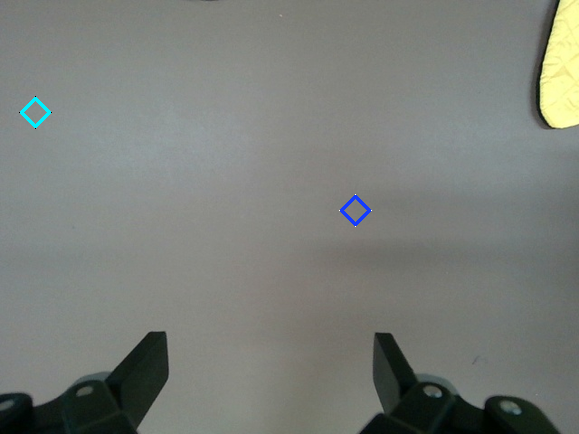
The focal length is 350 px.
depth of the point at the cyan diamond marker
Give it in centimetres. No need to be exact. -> 57
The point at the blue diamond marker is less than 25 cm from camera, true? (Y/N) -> N
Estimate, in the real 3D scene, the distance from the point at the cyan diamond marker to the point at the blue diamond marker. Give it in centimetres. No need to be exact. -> 55
